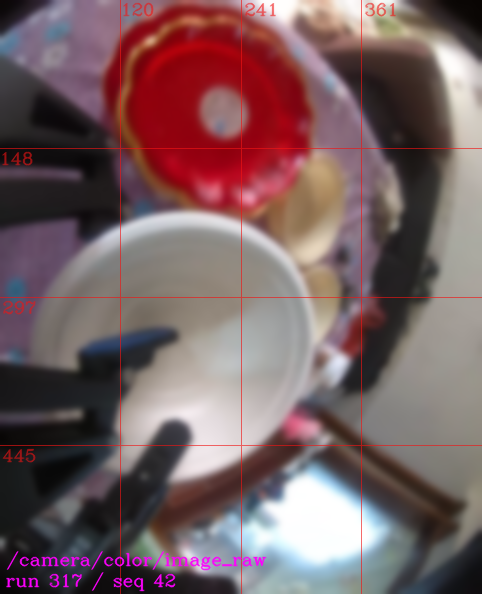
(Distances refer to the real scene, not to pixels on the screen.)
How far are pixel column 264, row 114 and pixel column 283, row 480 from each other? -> 1.486m.
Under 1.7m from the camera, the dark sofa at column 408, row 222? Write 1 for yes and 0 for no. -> 1
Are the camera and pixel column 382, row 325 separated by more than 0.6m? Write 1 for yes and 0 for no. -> 1
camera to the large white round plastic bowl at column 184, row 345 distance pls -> 0.144m.
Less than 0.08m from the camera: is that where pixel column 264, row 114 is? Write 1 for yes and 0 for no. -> 0
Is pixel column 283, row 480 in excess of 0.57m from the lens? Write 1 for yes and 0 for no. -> 1
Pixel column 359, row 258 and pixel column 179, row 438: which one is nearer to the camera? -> Pixel column 179, row 438.
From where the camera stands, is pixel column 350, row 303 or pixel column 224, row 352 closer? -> Pixel column 224, row 352.
